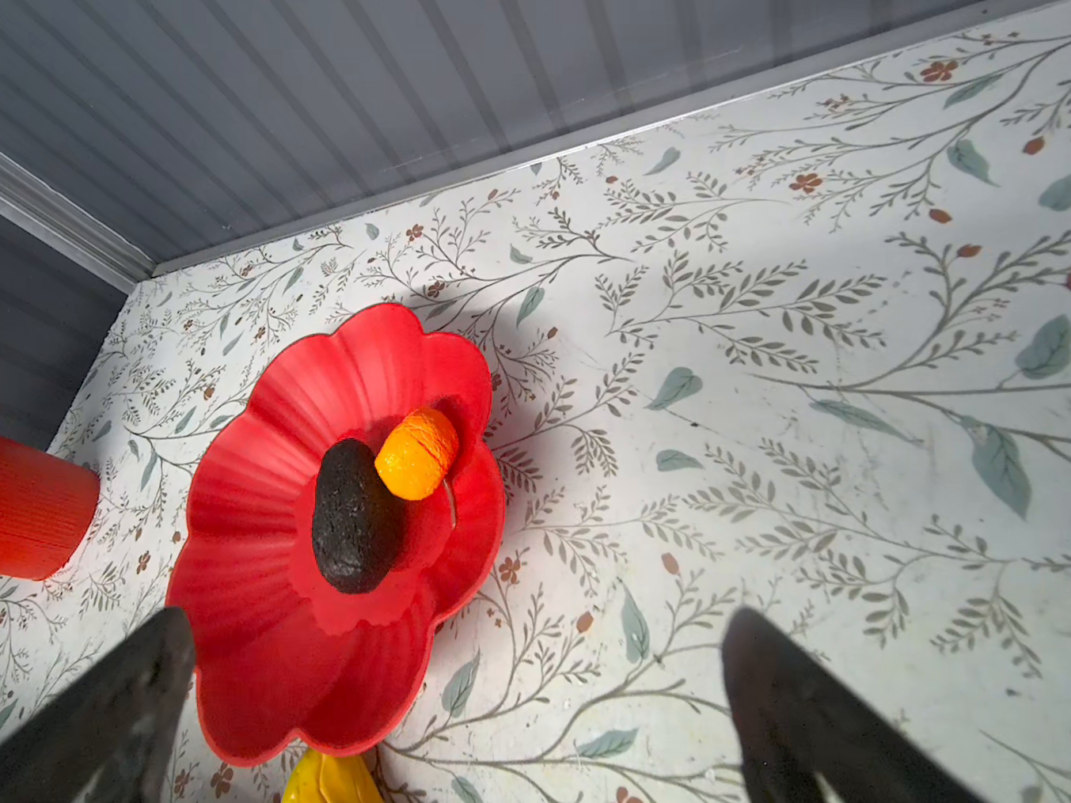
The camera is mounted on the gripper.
- From the point of view of a person staring straight into this camera, is the red flower-shaped fruit bowl @ column 309, row 657 toward their right or left?
= right
- Would shoving the red flower-shaped fruit bowl @ column 309, row 657 rightward bring it closer to the middle of the picture?
= yes
- To set a sponge in the same half of the image as the dark avocado, should the robot put it in the right or left half?
= left
